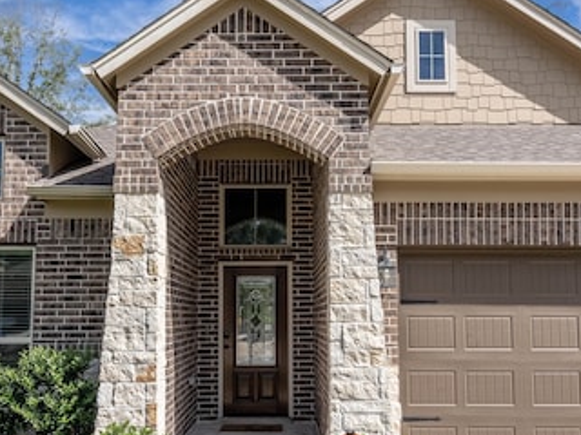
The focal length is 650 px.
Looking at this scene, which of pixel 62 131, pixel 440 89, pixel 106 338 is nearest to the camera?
pixel 106 338

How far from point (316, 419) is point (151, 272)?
3.46 metres

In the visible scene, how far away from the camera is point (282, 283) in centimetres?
940

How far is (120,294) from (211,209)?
2916mm

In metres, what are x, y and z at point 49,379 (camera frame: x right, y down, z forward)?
(-2.55, 1.72, 6.77)

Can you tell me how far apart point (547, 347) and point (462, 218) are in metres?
1.71

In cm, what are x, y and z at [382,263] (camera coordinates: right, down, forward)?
(100, 51, 715)

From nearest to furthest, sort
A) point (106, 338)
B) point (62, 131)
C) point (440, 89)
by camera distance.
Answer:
point (106, 338) → point (62, 131) → point (440, 89)

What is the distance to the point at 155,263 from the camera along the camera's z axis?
666cm

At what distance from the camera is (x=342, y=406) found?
6.48 meters

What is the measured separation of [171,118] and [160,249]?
1380 millimetres

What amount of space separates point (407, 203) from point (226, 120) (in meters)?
2.17

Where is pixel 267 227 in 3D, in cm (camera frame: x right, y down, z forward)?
(-33, 15, 942)

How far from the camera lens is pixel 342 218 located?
22.4 ft

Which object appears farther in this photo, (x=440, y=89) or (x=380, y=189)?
(x=440, y=89)

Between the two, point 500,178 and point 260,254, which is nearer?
point 500,178

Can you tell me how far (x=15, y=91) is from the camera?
27.4ft

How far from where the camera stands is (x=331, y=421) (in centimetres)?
649

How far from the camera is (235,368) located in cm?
929

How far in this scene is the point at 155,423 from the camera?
6.38 m

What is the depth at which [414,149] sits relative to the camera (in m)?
7.91

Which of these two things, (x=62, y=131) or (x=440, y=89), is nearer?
(x=62, y=131)

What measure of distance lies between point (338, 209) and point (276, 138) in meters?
1.01
